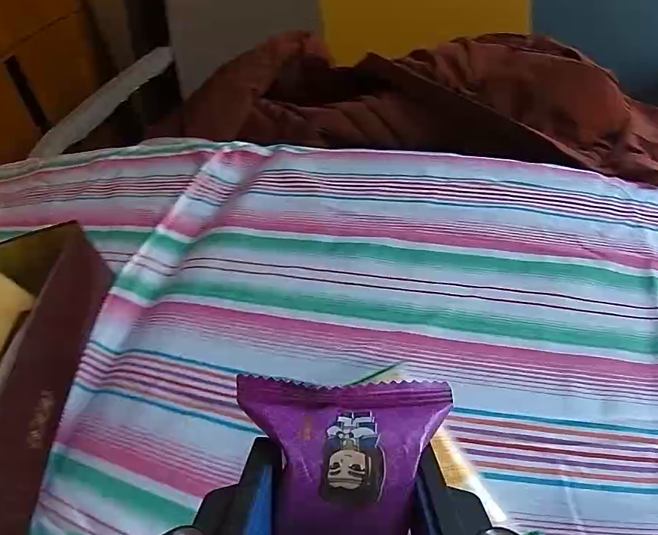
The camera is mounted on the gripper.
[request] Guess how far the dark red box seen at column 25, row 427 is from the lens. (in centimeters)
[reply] From the look of it, the dark red box seen at column 25, row 427 is 19.9 cm from the camera.
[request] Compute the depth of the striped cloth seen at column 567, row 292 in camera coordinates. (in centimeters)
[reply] The distance between the lens and the striped cloth seen at column 567, row 292 is 23.7 cm.
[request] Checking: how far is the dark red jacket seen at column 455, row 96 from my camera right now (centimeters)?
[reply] In this image, the depth of the dark red jacket seen at column 455, row 96 is roughly 39.8 cm.
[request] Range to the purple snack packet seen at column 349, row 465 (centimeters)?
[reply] The purple snack packet seen at column 349, row 465 lies at roughly 9.7 cm from the camera.
